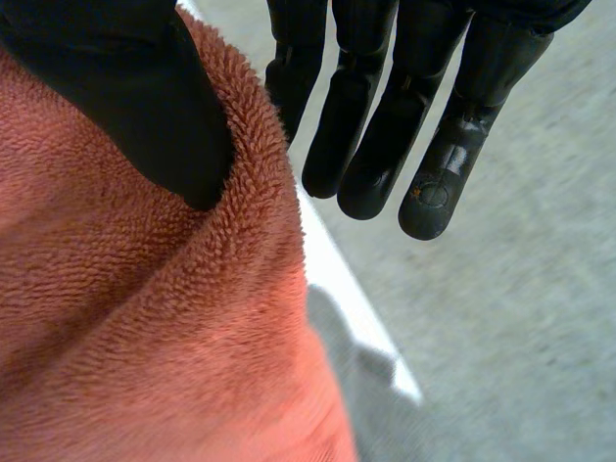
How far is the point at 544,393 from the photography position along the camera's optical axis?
1.917 ft

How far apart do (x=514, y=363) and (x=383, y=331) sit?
0.20 meters

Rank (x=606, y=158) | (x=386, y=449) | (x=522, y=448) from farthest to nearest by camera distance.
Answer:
(x=522, y=448) > (x=606, y=158) > (x=386, y=449)

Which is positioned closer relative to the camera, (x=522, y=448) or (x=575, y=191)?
(x=575, y=191)

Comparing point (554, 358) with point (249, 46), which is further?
point (249, 46)

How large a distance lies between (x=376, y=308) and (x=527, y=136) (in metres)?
0.36

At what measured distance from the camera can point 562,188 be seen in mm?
528

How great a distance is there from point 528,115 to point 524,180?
3.51 inches

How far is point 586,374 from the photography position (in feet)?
1.82

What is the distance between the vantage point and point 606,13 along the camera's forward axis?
1.561ft

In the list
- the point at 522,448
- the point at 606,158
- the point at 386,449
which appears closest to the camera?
the point at 386,449

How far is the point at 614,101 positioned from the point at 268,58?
0.52m

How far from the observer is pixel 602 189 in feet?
1.67

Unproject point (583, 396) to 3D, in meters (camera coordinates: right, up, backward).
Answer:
(0.402, -0.242, -0.562)

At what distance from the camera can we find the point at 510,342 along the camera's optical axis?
59.1cm

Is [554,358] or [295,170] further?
[295,170]

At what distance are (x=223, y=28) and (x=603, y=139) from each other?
63.3cm

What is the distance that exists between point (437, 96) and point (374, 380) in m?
0.42

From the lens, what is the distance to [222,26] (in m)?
0.71

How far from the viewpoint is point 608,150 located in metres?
0.50

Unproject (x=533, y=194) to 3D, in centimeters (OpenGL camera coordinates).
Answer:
(31.9, 5.2, -54.4)

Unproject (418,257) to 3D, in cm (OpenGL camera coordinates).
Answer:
(18.0, -4.4, -62.9)

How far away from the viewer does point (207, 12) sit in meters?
0.71
